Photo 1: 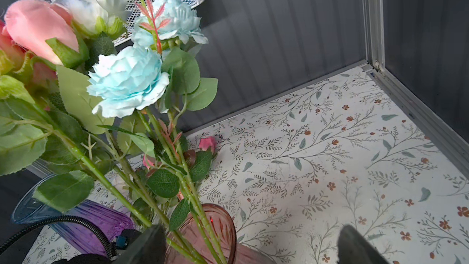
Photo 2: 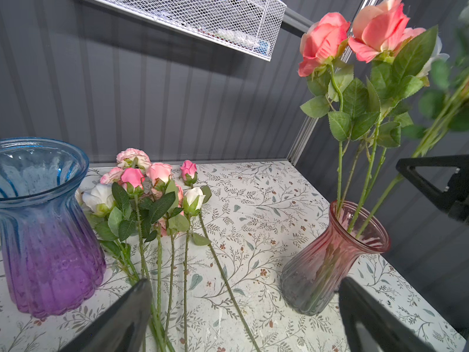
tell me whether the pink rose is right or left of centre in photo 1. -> Left
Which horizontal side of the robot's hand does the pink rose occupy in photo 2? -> Right
